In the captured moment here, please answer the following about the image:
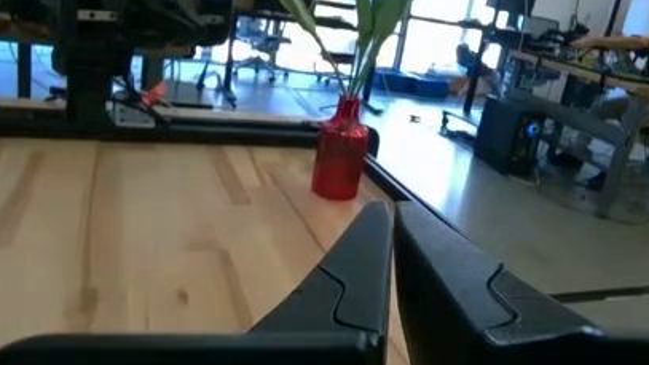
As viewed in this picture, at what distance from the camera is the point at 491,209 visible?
116.47 inches

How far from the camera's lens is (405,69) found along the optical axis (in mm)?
5338

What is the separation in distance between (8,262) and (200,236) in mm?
154

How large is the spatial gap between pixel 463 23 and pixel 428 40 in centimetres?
50.4

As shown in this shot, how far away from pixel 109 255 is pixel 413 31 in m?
5.169

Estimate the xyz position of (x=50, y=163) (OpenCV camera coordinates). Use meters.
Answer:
(-0.317, -0.023, 0.616)

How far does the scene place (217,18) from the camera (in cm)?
60.0

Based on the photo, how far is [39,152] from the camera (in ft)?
2.104

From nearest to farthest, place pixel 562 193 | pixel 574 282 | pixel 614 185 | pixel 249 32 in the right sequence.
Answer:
pixel 574 282 → pixel 614 185 → pixel 562 193 → pixel 249 32

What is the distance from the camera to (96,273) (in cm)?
43.0

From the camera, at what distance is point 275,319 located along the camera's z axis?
0.205ft

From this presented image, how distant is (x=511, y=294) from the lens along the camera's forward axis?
67mm

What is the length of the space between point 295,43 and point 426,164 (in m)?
2.036

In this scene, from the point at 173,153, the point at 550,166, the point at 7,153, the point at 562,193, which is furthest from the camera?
the point at 550,166

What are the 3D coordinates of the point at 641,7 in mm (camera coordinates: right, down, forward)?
(2478, -1364, 3790)

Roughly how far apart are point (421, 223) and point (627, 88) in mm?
3319

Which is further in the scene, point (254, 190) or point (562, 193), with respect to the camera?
point (562, 193)

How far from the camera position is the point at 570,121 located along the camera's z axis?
327.3 centimetres

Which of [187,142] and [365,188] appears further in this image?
[187,142]

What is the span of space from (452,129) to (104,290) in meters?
4.093

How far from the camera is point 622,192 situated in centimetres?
330.1

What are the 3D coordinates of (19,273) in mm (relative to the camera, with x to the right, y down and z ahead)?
(-232, 69, 414)
